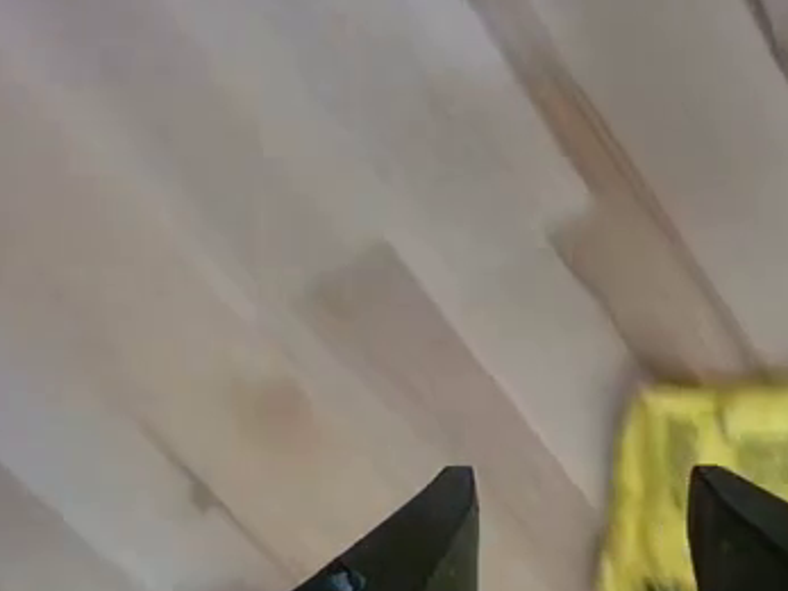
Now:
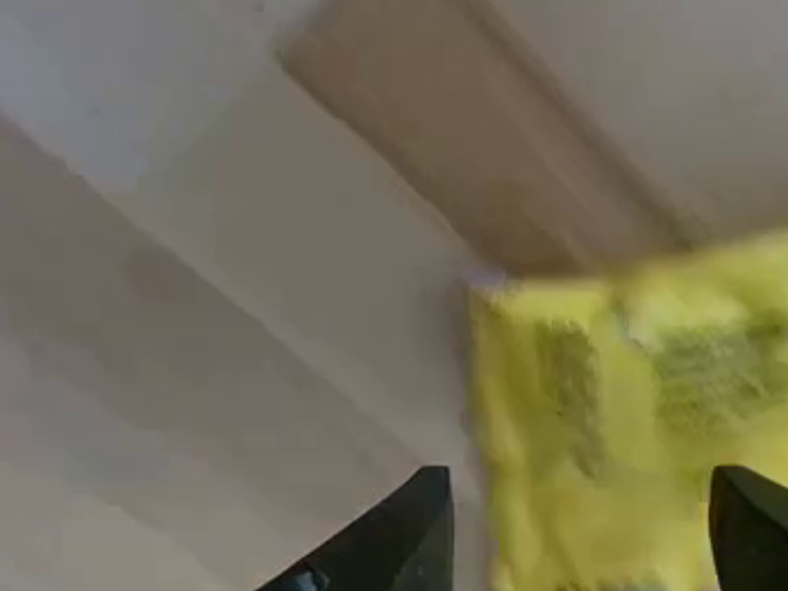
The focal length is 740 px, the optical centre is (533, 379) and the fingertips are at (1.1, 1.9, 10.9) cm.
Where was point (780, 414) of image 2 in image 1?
out of view
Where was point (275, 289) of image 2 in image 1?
[513, 365]
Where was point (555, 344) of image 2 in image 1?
[680, 432]
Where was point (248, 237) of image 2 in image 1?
[505, 333]
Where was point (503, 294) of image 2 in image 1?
[650, 393]
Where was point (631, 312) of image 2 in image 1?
[726, 417]
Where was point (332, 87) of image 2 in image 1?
[575, 258]
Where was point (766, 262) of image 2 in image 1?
out of view
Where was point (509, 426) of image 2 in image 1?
[636, 470]
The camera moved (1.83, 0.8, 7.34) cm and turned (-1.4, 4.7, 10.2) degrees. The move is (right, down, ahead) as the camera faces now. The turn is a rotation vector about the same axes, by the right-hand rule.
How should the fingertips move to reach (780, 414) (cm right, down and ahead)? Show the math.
In image 1: out of view, so can't triangulate
Depth ≈ 11.5 cm
Right of the camera = (x - centre x) · depth / focal length = (780 - 533) · 11.5 / 740 = 3.8 cm
Down from the camera = (y - centre y) · depth / focal length = (414 - 379) · 11.5 / 740 = 0.5 cm
From the fingertips = (right, down, depth) - fingertips = (3.8, 0.5, 11.5) - (1.1, 1.9, 10.9) = (2.7, -1.4, 0.6) cm
Would the fingertips close on that exact spot? maybe
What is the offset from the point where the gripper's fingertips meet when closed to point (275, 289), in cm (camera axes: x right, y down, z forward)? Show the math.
In image 1: (513, 365)
Lens distortion: small
Corrected for the turn = (513, 365) rotated by (1.4, -4.7, -10.2) degrees = (448, 356)
Parallax in x = 448 - 275 = 173 px
Pixels from centre = 448 - 533 = -85 px
Depth = (focal length · move right - pixels from centre · move ahead) / parallax = (740 · 1.83 - (-85) · 7.34) / 173 = (1354.2 - (-623.9)) / 173 = 1978.1 / 173 = 11.4 cm
Right of the camera = (x - centre x) · depth / focal length = (275 - 533) · 11.4 / 740 = -4.0 cm
Down from the camera = (y - centre y) · depth / focal length = (289 - 379) · 11.4 / 740 = -1.4 cm
From the fingertips = (right, down, depth) - fingertips = (-4.0, -1.4, 11.4) - (1.1, 1.9, 10.9) = (-5.1, -3.3, 0.5) cm
Would the fingertips close on that exact spot? no
